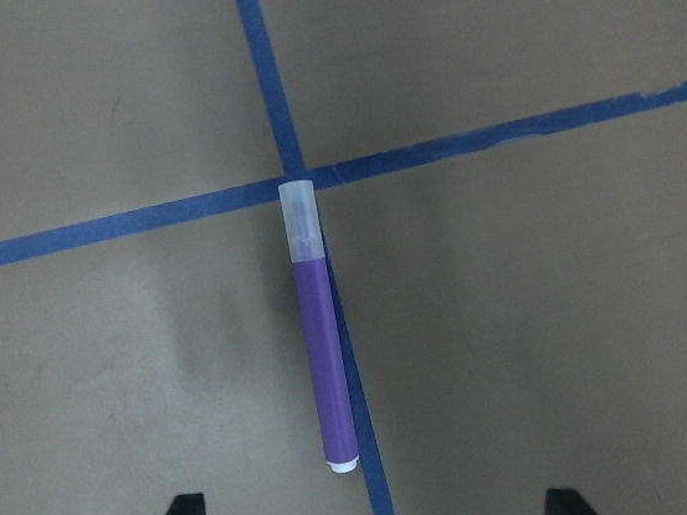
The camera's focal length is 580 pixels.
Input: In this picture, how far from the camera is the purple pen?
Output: Around 25.5 centimetres
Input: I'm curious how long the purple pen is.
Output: Around 13.3 centimetres
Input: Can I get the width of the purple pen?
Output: Around 1.5 centimetres
